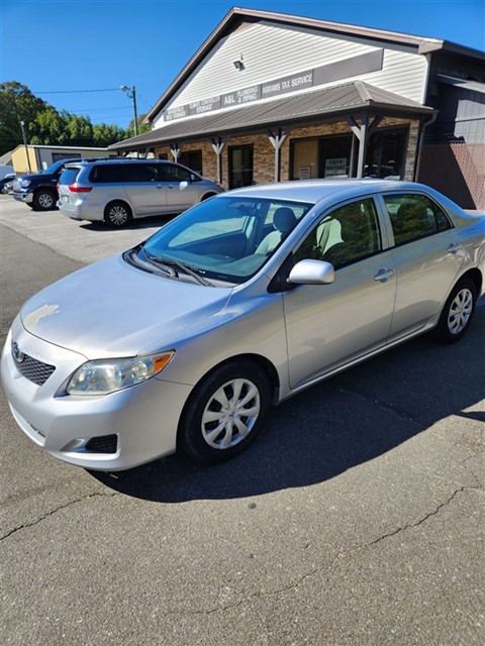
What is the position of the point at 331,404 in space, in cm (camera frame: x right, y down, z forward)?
(67, 61, 344)

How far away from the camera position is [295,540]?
2.25 m

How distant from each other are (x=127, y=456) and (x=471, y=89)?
13.4m

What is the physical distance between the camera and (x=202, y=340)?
2.48 meters

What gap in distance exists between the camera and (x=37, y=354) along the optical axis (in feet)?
8.28

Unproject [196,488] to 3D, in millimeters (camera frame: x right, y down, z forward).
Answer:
(-263, 944, 2627)

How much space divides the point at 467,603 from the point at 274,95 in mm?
18337

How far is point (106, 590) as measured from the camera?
200 centimetres

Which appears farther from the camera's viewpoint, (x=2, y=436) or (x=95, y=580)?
(x=2, y=436)

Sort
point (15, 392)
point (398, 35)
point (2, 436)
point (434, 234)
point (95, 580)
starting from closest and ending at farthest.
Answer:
point (95, 580) → point (15, 392) → point (2, 436) → point (434, 234) → point (398, 35)

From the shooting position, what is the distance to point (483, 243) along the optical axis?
4.43 m

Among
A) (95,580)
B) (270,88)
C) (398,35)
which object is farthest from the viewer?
(270,88)

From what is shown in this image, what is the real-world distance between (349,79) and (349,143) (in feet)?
6.35

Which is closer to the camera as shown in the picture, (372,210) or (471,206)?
(372,210)

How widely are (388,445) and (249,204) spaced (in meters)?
2.06

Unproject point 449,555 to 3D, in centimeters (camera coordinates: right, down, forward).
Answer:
(96, 108, 214)

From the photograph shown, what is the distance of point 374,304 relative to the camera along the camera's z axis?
3.41 meters

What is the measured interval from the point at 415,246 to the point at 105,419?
9.09 feet

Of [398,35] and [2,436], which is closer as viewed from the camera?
[2,436]

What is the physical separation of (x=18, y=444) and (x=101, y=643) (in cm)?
165

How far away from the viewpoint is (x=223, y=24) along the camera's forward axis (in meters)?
18.7

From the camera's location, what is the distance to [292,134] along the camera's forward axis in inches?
667

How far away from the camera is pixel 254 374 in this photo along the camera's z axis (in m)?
2.80
